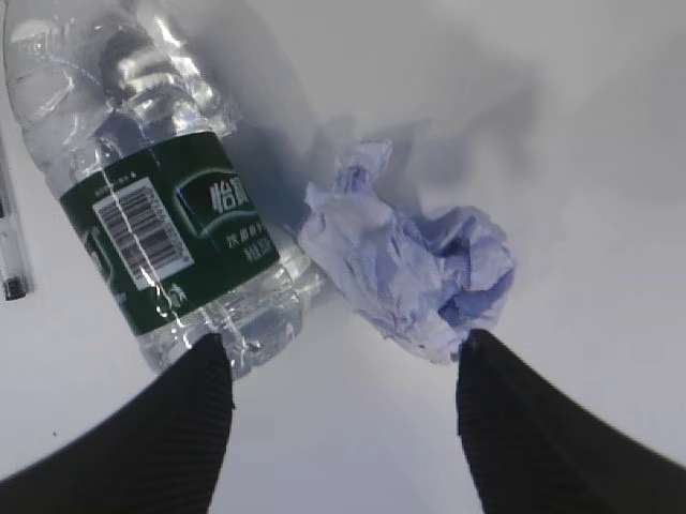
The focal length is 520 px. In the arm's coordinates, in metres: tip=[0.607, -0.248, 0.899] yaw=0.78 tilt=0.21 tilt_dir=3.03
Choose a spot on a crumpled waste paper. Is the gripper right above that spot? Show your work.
Crumpled waste paper: at (413, 268)
Going straight down, the gripper lands at: (355, 284)
Gap right in the picture ≈ 0.018 m
Gap up in the picture ≈ 0.004 m
Picture right, in the arm's axes = (cos(yaw), sin(yaw)) = (cos(0.78), sin(0.78)) = (0.711, 0.703)
Picture up, in the arm's axes = (-sin(yaw), cos(yaw)) = (-0.703, 0.711)
Move = gap right * picture right + gap up * picture up = 0.018 * (0.711, 0.703) + 0.004 * (-0.703, 0.711) = (0.010, 0.015) m
Goal = tip + move = (0.607, -0.248) + (0.010, 0.015) = (0.617, -0.233) m
Length of the move = sqrt(0.010^2 + 0.015^2) = 0.018 m
Lined up (within 0.02 m)? 0.018 < 0.02, so yes
